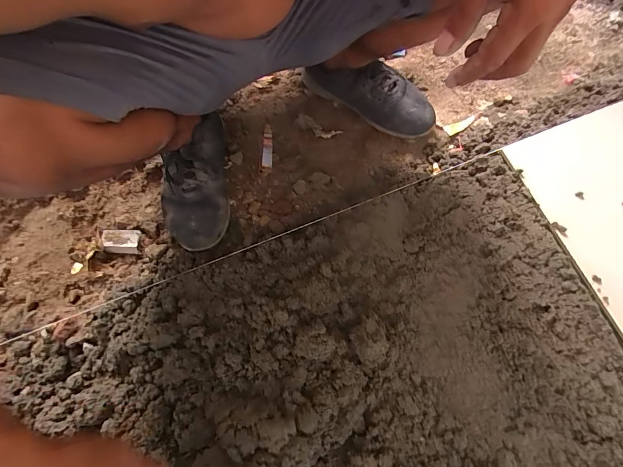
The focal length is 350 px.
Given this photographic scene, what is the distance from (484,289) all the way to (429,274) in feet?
0.263

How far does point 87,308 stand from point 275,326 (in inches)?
12.23

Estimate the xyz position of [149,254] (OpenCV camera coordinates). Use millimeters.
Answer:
(-263, 34, 562)

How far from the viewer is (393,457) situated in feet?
1.408

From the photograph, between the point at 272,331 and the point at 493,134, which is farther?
the point at 493,134

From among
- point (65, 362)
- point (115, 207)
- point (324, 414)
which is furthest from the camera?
point (115, 207)

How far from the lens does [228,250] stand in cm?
55.1

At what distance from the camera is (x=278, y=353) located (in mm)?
449

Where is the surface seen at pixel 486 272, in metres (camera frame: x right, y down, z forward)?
(0.252, 0.056, 0.498)

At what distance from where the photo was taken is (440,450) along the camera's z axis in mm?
433

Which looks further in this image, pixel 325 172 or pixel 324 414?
pixel 325 172

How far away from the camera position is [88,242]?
1.898 feet

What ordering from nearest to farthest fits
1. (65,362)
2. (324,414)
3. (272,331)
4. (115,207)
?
1. (324,414)
2. (272,331)
3. (65,362)
4. (115,207)

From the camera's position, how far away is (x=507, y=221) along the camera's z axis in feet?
1.709

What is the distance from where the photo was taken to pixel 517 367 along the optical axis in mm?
461

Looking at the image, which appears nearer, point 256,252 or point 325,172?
point 256,252

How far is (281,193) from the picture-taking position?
1.924ft

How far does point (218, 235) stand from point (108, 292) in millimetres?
200

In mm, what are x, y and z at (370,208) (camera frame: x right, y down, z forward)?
(91, -38, 530)

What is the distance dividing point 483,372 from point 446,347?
0.057m

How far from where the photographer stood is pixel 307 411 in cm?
39.9

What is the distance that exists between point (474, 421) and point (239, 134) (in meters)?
0.573

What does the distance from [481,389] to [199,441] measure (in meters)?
0.358
